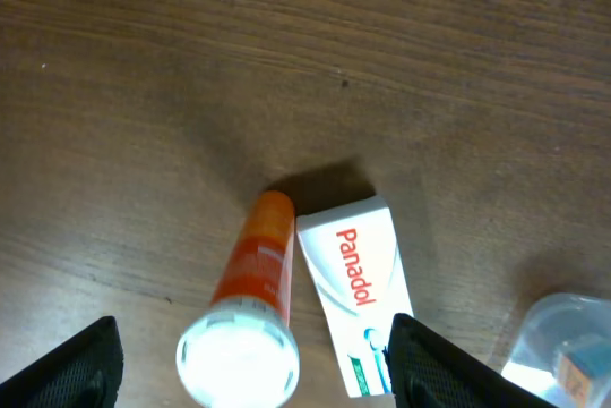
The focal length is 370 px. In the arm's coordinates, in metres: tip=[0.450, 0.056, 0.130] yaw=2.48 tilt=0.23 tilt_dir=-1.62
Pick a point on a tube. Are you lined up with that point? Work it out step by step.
Tube: pixel (256, 282)
Going straight down, the gripper lands at: (254, 334)
Gap right in the picture ≈ -0.002 m
Gap up in the picture ≈ 0.005 m
Picture right, in the arm's axes = (cos(yaw), sin(yaw)) = (cos(2.48), sin(2.48)) = (-0.789, 0.614)
Picture up, in the arm's axes = (-sin(yaw), cos(yaw)) = (-0.614, -0.789)
Move = gap right × picture right + gap up × picture up = -0.002 × (-0.789, 0.614) + 0.005 × (-0.614, -0.789) = (-0.001, -0.005) m
New position = tip + move = (0.450, 0.056) + (-0.001, -0.005) = (0.449, 0.051) m
Distance to move = √((-0.001)² + (-0.005)²) = 0.005 m
Lined up (within 0.02 m)? 0.005 < 0.02, so yes
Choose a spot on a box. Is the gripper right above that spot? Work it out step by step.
Box: pixel (358, 288)
Going straight down, the gripper lands at: (254, 334)
Gap right in the picture ≈ 0.044 m
Gap up in the picture ≈ -0.042 m (as if seen from straight overhead; perspective puts the point's pixel above the landing spot)
Picture right, in the arm's axes = (cos(yaw), sin(yaw)) = (cos(2.48), sin(2.48)) = (-0.789, 0.614)
Picture up, in the arm's axes = (-sin(yaw), cos(yaw)) = (-0.614, -0.789)
Move = gap right × picture right + gap up × picture up = 0.044 × (-0.789, 0.614) + (-0.042) × (-0.614, -0.789) = (-0.009, 0.060) m
New position = tip + move = (0.450, 0.056) + (-0.009, 0.060) = (0.441, 0.116) m
Distance to move = √((-0.009)² + 0.060²) = 0.061 m
Lined up (within 0.02 m)? 0.061 ≥ 0.02, so no
